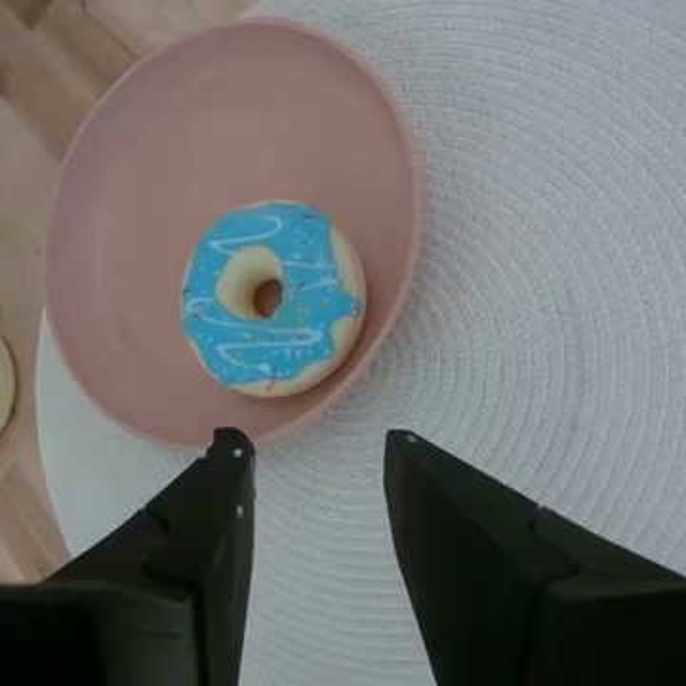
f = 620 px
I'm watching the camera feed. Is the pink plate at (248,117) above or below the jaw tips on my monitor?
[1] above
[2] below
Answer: [1] above
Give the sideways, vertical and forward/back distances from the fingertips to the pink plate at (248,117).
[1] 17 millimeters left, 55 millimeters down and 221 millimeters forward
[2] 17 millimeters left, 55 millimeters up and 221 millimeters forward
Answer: [2] 17 millimeters left, 55 millimeters up and 221 millimeters forward
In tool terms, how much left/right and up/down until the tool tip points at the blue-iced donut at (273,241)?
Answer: 6 millimeters left and 8 millimeters up.
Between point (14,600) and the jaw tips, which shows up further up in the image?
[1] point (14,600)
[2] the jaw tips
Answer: [2] the jaw tips
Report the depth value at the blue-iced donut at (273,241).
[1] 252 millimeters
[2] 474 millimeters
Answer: [1] 252 millimeters
